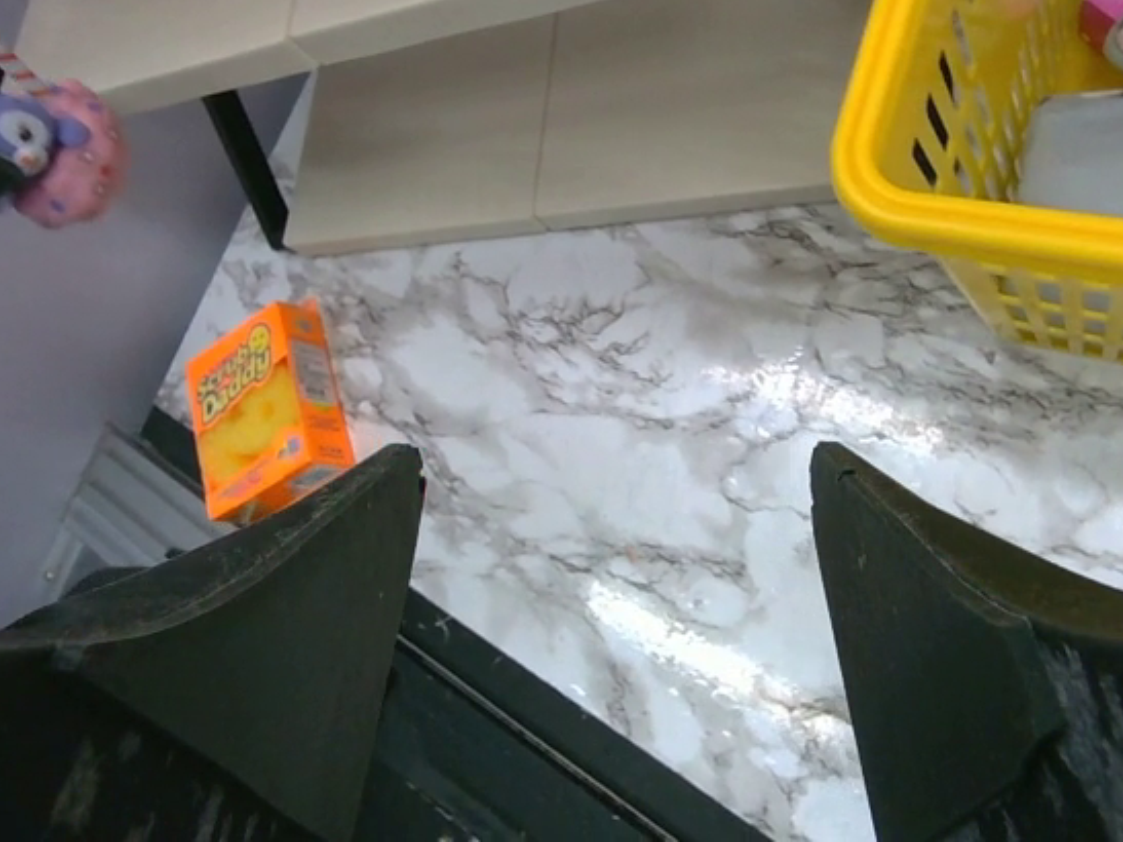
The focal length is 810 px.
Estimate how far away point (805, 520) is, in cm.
44.3
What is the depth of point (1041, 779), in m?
0.065
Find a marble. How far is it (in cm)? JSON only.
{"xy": [614, 399], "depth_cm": 50.9}
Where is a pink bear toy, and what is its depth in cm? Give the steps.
Position in the image: (81, 183)
Endpoints: (61, 226), (95, 95)
Size in pixels = sqrt((95 - 61)**2 + (226 - 95)**2) = 135 px
Real size ~ 5.3 cm
Distance from the camera = focal length * real size / size in pixels = 810 * 5.3 / 135 = 31.8 cm
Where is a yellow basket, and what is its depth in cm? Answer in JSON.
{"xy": [972, 40], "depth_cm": 27.5}
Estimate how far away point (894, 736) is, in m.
0.099
